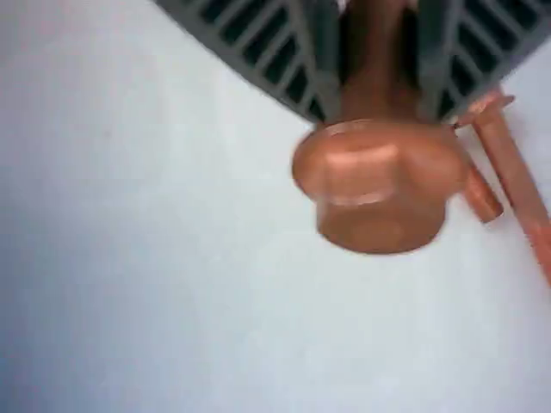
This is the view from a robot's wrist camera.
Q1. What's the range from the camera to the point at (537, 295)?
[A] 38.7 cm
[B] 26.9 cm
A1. B

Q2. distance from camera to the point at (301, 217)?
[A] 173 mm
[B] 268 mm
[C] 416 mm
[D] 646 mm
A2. B

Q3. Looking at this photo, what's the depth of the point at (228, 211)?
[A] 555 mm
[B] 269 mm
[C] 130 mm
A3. B

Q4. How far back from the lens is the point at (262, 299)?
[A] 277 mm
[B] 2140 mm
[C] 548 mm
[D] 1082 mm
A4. A

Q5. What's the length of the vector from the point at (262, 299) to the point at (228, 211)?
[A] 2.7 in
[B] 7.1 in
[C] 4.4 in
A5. A

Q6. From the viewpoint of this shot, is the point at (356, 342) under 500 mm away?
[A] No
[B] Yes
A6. B

